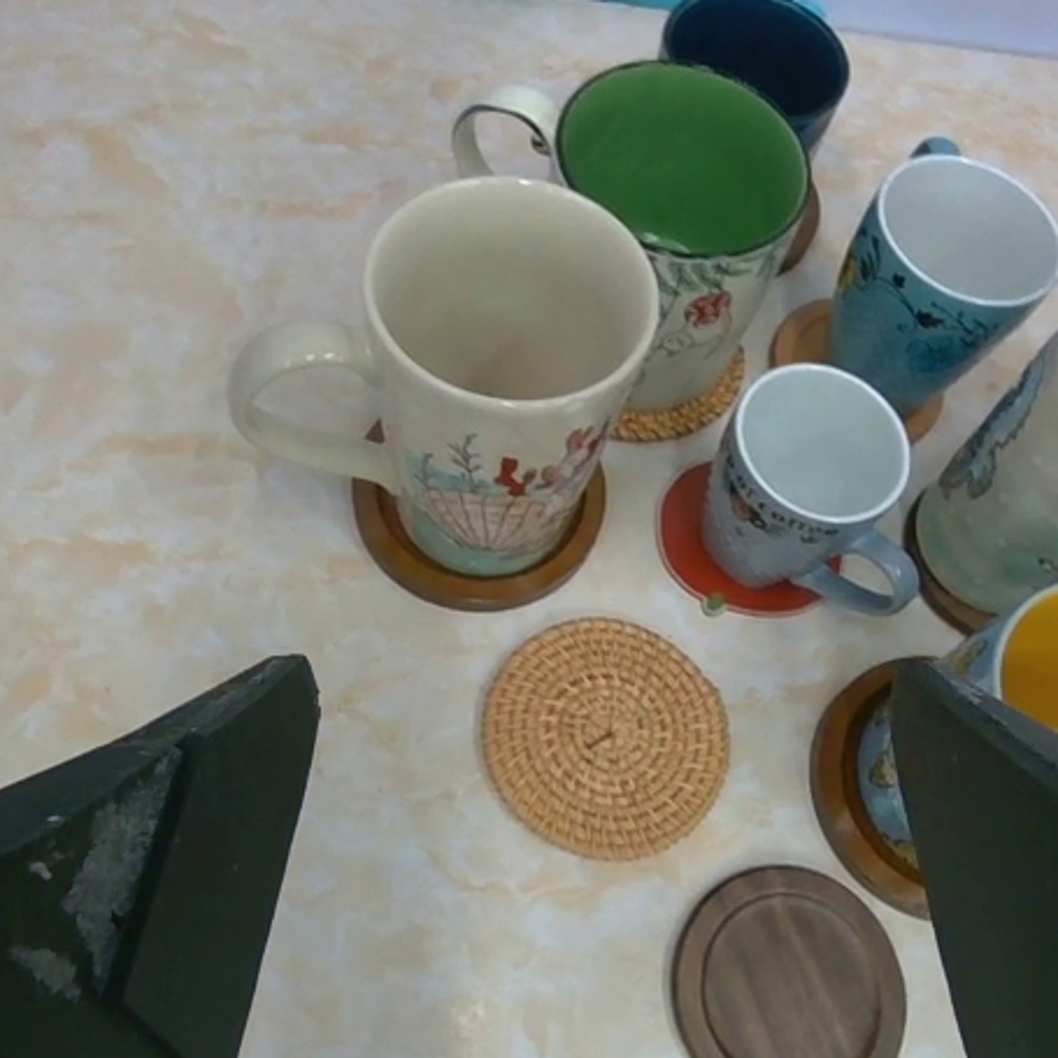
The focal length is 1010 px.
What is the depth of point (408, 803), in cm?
38.4
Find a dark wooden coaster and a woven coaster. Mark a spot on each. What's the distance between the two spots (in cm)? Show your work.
Dark wooden coaster: at (787, 989), depth ≈ 37.1 cm
Woven coaster: at (603, 708), depth ≈ 40.7 cm
Offset across the image ≈ 12.0 cm
Depth offset = 40.7 - 37.1 = 3.6 cm
Straight-line distance = sqrt(offset across the image^2 + depth offset^2) = sqrt(12.0^2 + 3.6^2) = 12.5 cm
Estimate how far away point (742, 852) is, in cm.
39.7
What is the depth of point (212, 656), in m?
0.40
